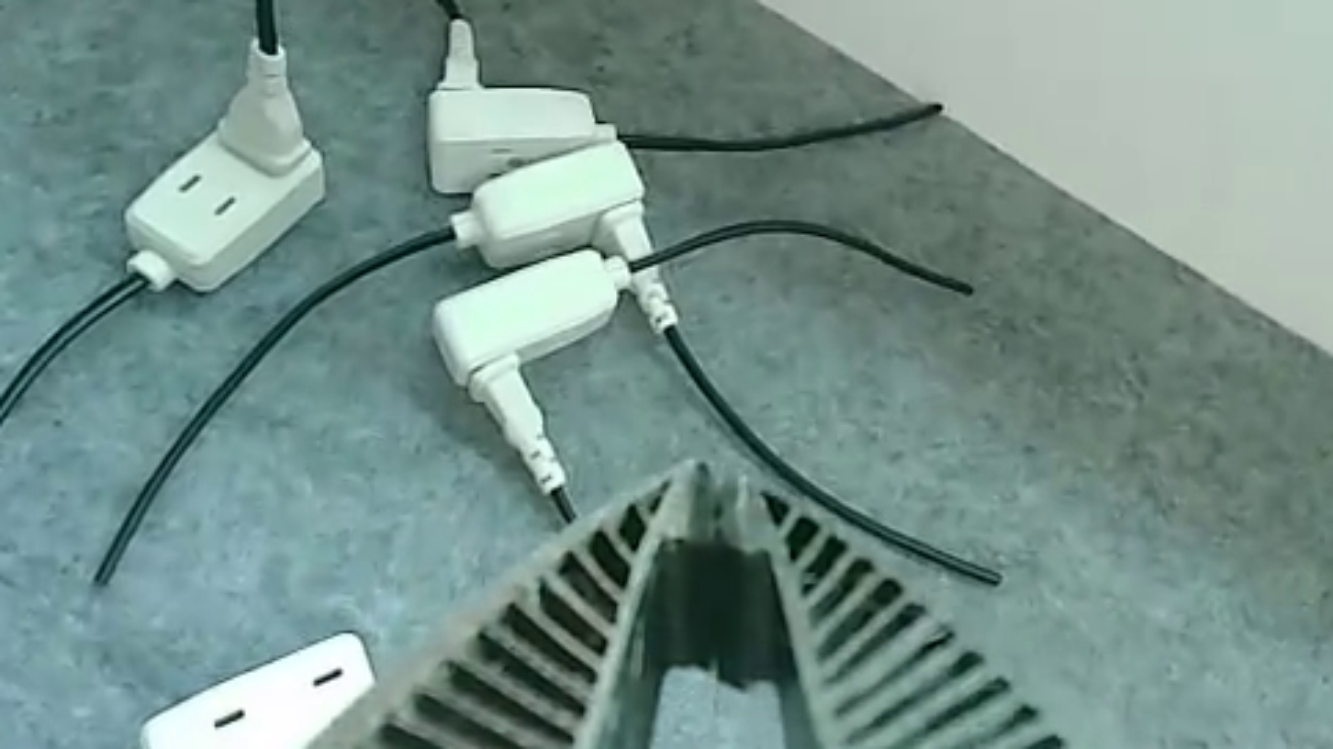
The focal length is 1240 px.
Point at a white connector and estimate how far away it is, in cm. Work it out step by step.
Position in the image: (246, 183)
Opposite edges: (160, 287), (296, 111)
Size in pixels = sqrt((296 - 160)**2 + (287 - 111)**2) = 222 px
True size ~ 6.1 cm
Distance from the camera = focal length * true size / size in pixels = 1240 * 6.1 / 222 = 34.1 cm
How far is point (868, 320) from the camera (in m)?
0.410
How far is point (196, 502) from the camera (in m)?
0.324
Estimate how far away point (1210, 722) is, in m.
0.375
